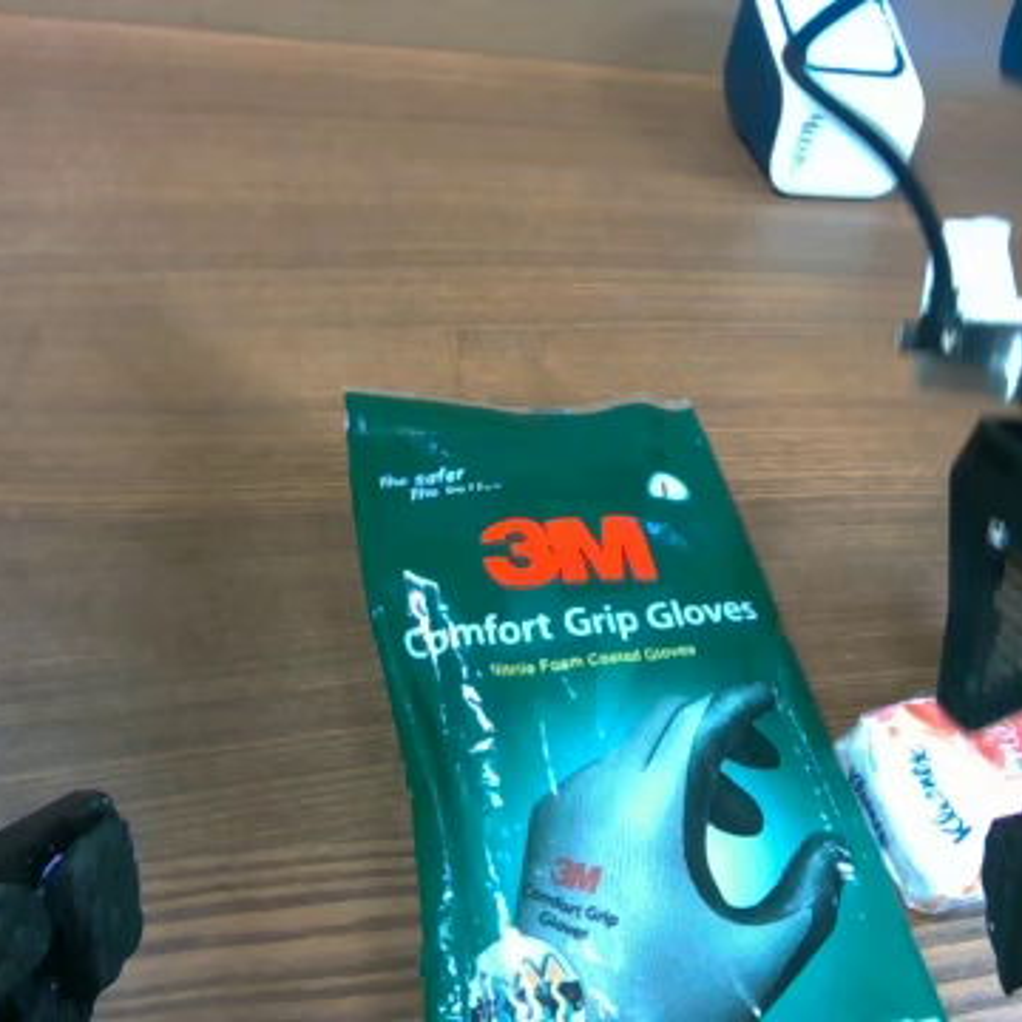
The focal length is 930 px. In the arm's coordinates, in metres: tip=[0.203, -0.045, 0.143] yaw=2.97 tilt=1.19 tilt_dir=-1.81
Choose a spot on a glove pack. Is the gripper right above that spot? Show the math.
Glove pack: at (574, 657)
Where the gripper would land: below the image
Offset right in the image ≈ 0.024 m
Offset up in the image ≈ 0.113 m
Image right, in the arm's axes = (cos(yaw), sin(yaw)) = (cos(2.97), sin(2.97)) = (-0.985, 0.171)
Image up, in the arm's axes = (-sin(yaw), cos(yaw)) = (-0.171, -0.985)
Move = offset right × image right + offset up × image up = 0.024 × (-0.985, 0.171) + 0.113 × (-0.171, -0.985) = (-0.043, -0.107) m
Goal = tip + move = (0.203, -0.045) + (-0.043, -0.107) = (0.160, -0.152) m
Distance to move = √((-0.043)² + (-0.107)²) = 0.115 m
Lined up (within 0.02 m)? 0.115 ≥ 0.02, so no
